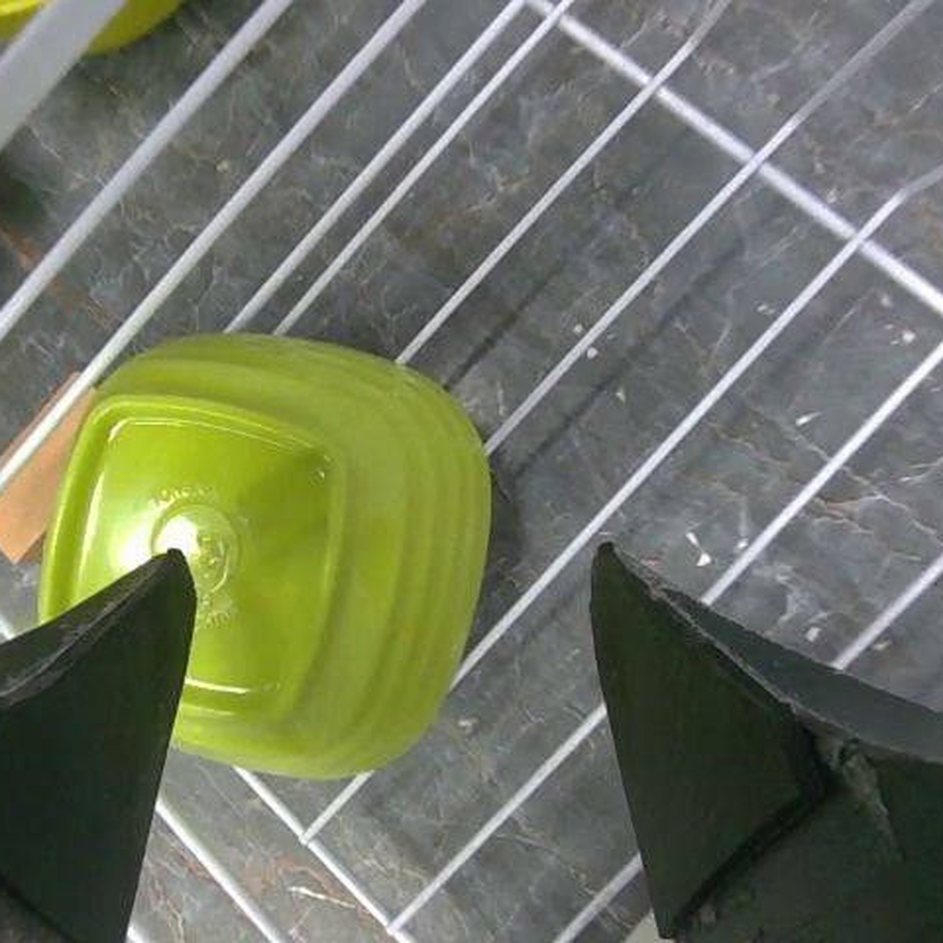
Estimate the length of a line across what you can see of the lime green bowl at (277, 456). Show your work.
True span ≈ 9.0 cm
Edge pixels: (60, 495), (474, 605)
Span in the image = √((474 - 60)² + (605 - 495)²) = 428 px
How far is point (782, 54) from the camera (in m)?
0.22
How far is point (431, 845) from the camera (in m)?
0.22
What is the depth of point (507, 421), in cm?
22.9
